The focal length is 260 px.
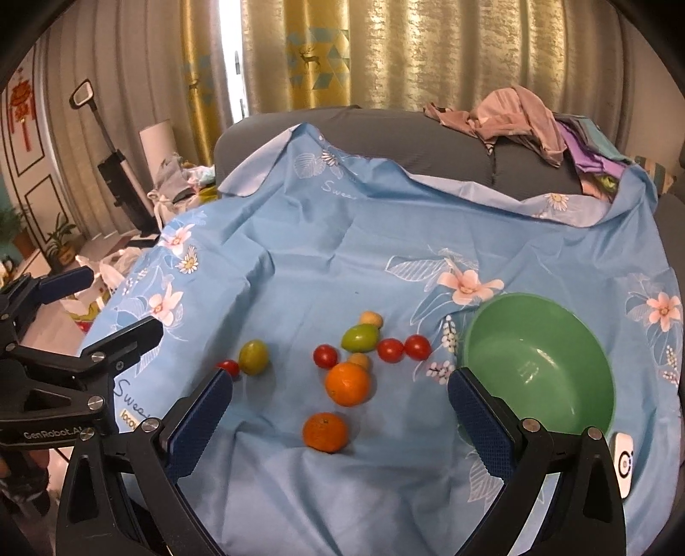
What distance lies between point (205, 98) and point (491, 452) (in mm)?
1347

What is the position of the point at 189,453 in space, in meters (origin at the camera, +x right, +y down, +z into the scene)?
(-0.050, 0.053, 0.065)

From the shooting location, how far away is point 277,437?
0.764 ft

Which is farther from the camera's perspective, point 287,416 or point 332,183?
point 332,183

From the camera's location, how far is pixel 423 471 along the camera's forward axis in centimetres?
18.7

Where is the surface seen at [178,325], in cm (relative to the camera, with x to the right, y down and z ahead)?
(-24.5, 4.8, 34.2)

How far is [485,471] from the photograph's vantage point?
0.190 m

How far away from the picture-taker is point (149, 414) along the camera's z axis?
0.238 metres

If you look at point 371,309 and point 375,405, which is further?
point 371,309

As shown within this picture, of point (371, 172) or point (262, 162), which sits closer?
point (371, 172)

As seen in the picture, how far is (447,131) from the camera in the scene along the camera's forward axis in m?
0.523

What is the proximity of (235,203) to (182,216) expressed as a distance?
149 millimetres

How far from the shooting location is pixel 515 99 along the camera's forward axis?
421 mm

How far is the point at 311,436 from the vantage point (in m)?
0.212

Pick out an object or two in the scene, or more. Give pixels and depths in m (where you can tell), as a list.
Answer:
- grey sofa (385,137): 0.547 m
- green bowl (600,364)
- green fruit (361,337): 0.297 m

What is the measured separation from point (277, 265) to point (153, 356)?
0.242 meters

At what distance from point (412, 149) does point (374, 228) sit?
24.7cm

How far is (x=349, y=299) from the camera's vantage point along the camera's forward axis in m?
0.374
